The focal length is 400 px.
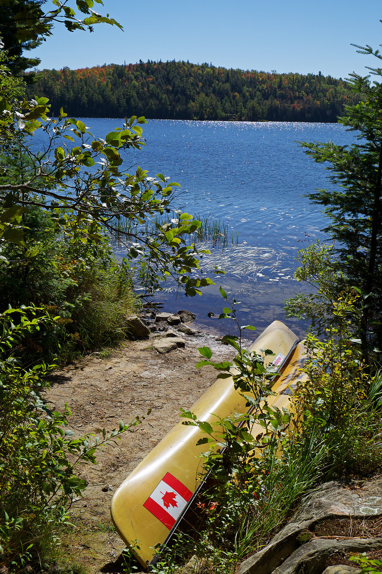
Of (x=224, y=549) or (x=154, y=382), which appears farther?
(x=154, y=382)

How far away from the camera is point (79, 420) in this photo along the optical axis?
5.68 m

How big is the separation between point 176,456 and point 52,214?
8.76 feet

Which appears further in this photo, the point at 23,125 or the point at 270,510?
the point at 270,510

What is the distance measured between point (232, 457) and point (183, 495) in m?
1.38

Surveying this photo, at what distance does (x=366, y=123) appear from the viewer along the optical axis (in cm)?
560

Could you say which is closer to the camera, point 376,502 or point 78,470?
point 376,502

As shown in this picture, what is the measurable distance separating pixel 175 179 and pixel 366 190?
949 inches

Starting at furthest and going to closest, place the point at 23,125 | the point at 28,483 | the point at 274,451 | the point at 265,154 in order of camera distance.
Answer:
the point at 265,154
the point at 274,451
the point at 28,483
the point at 23,125

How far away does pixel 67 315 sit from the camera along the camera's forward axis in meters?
6.73

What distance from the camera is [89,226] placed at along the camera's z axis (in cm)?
301

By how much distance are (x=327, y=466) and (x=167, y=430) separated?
3253mm

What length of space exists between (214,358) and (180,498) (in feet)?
16.7

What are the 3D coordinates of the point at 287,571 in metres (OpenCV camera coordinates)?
(0.48, 1.43, 2.04)

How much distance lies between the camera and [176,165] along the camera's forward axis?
1414 inches

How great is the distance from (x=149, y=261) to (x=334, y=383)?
165 cm

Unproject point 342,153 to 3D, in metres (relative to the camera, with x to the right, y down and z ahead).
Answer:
(2.24, -1.98, 5.99)

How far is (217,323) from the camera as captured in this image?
11.5m

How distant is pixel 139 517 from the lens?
3.60 metres

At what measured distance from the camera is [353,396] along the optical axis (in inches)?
120

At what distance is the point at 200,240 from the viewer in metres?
17.2

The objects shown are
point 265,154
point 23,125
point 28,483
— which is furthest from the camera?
point 265,154

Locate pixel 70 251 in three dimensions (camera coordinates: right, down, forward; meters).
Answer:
(-2.25, -0.66, 7.54)
